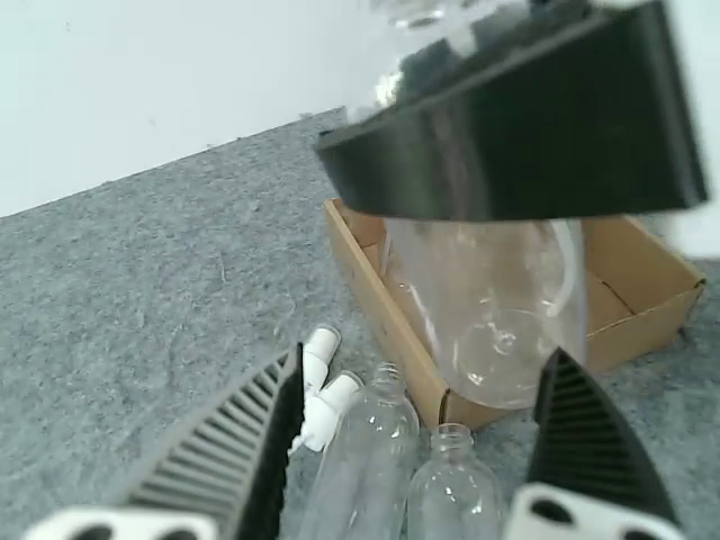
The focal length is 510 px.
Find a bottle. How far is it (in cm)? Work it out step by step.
Pixel: (456, 503)
Endpoints: (412, 482), (497, 482)
Apparent span = 497 − 412 = 85 px
Physical span ≈ 3.8 cm
Distance from the camera = focal length × physical span ÷ apparent span = 510 × 3.8 ÷ 85 = 22.8 cm
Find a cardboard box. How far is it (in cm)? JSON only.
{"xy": [644, 291], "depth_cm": 26.9}
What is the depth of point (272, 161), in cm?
41.4
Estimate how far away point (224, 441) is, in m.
0.090
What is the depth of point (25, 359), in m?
0.300
